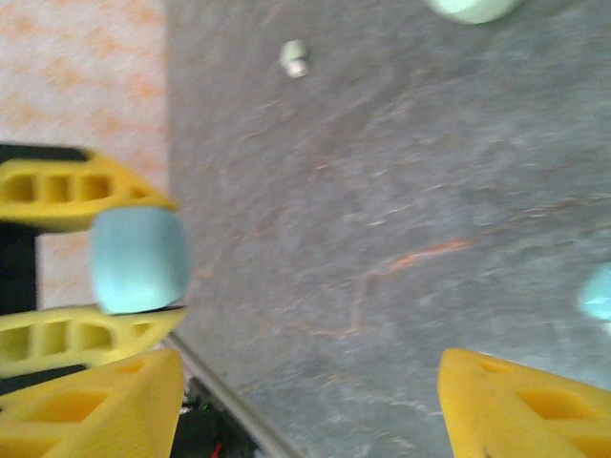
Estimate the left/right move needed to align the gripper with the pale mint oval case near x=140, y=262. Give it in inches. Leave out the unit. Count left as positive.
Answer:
+2
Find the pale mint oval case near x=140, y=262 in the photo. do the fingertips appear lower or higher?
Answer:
lower
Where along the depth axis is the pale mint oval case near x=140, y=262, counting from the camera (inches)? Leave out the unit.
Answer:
5
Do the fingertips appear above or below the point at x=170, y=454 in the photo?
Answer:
above
